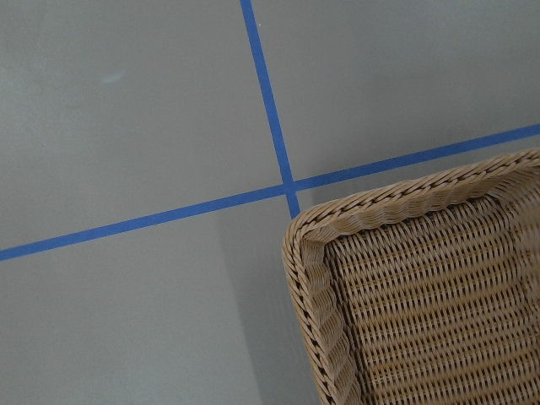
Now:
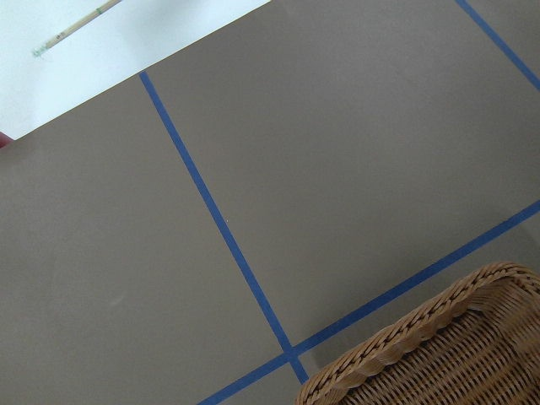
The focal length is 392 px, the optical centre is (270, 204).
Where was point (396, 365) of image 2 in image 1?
[395, 226]
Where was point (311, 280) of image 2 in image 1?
[334, 120]
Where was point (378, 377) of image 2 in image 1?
[372, 232]
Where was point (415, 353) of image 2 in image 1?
[418, 220]
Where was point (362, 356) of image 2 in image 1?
[372, 201]
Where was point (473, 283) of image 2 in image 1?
[516, 161]
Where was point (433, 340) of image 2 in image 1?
[440, 213]
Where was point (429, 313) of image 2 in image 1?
[458, 179]
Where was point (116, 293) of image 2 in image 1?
[112, 69]
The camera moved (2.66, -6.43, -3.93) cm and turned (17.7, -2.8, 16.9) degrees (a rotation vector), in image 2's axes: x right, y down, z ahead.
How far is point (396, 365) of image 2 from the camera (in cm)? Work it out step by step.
Same point in image 1: (395, 226)
Lens distortion: small
Without the rotation = (395, 226) rotated by (-17.7, 2.8, -16.9) degrees = (443, 309)
Disparity in y = 309 - 365 = -56 px
Pixels from centre = 309 - 204 = 105 px
Depth = (focal length * move down - pixels from centre * move ahead) / disparity = (392 * (-6.43) - 105 * (-3.93)) / (-56) = (-2520.56 - (-412.65)) / (-56) = -2107.91 / (-56) = 37.6 cm
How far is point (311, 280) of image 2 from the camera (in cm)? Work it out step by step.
Same point in image 1: (334, 120)
Lens distortion: small
Without the rotation = (334, 120) rotated by (-17.7, 2.8, -16.9) degrees = (343, 223)
Disparity in y = 223 - 280 = -57 px
Pixels from centre = 223 - 204 = 19 px
Depth = (focal length * move down - pixels from centre * move ahead) / disparity = (392 * (-6.43) - 19 * (-3.93)) / (-57) = (-2520.56 - (-74.67)) / (-57) = -2445.89 / (-57) = 42.9 cm
